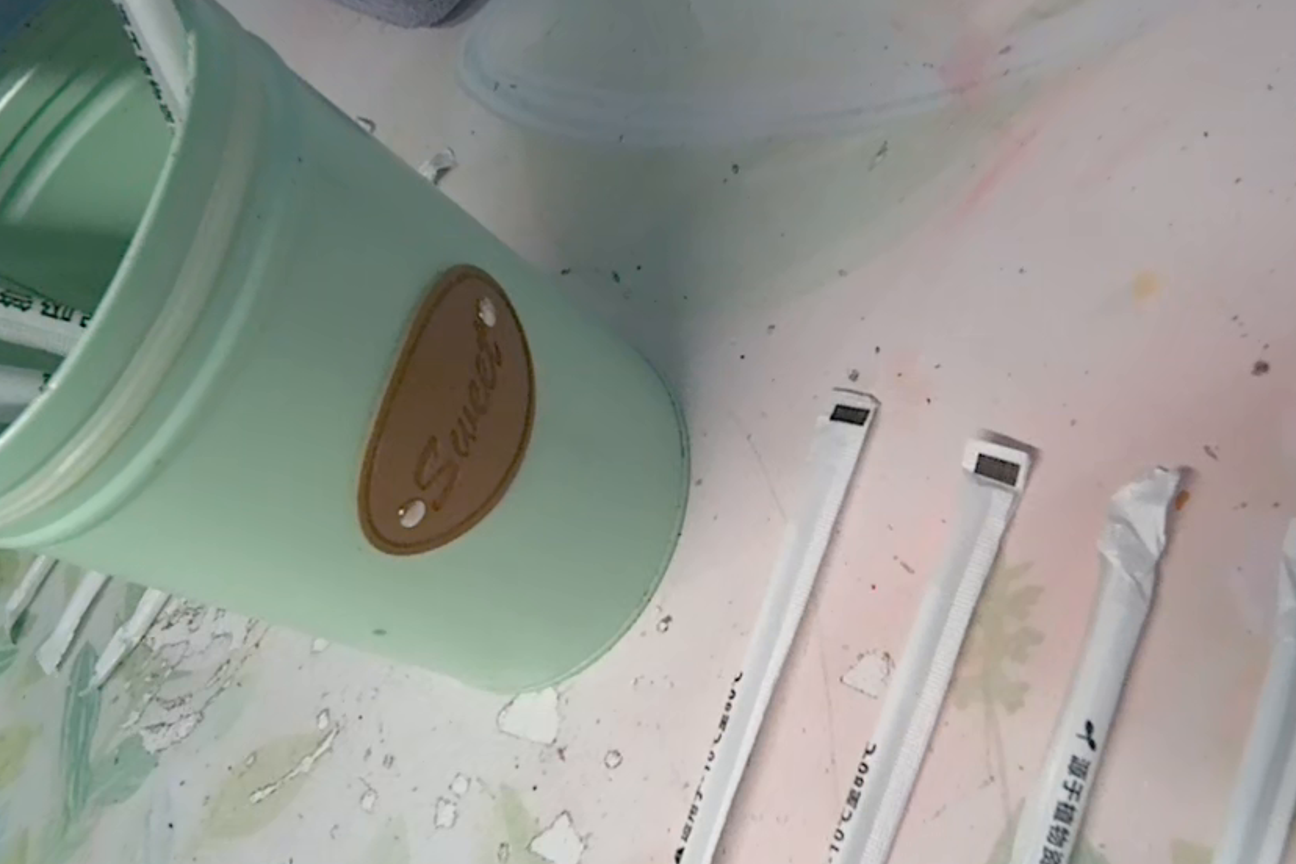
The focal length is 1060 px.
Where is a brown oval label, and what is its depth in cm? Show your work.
Position in the image: (448, 412)
Edges: (409, 554), (502, 290)
Span in pixels = sqrt((502 - 409)^2 + (554 - 290)^2) = 280 px
Actual span ≈ 5.6 cm
Distance = focal length * actual span / span in pixels = 1060 * 5.6 / 280 = 21.2 cm
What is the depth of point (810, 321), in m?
0.29
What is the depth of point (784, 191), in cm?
31.1
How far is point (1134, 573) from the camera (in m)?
0.23
